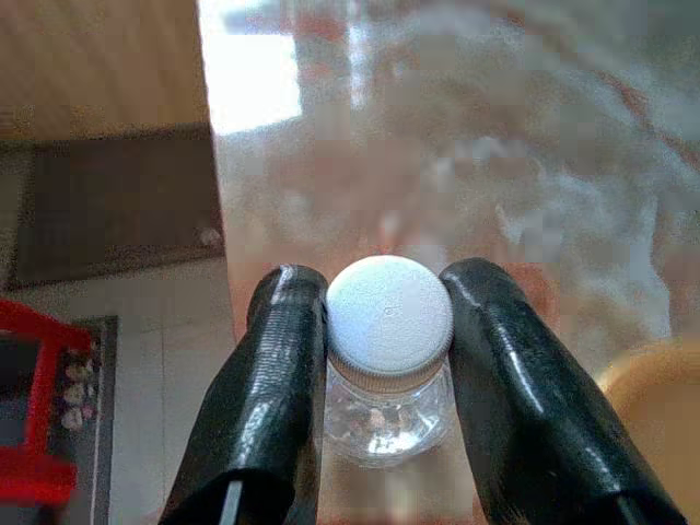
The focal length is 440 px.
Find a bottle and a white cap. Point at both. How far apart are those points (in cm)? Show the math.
Bottle: at (389, 398), depth ~ 9.8 cm
White cap: at (389, 306), depth ~ 9.1 cm
Gap in the image plane ~ 2.1 cm
Depth gap = 9.8 - 9.1 = 0.7 cm
Total distance = sqrt(gap in the image plane**2 + depth gap**2) = sqrt(2.1**2 + 0.7**2) = 2.2 cm
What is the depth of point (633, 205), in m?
0.285
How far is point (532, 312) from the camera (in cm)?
7.8
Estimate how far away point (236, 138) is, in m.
0.305
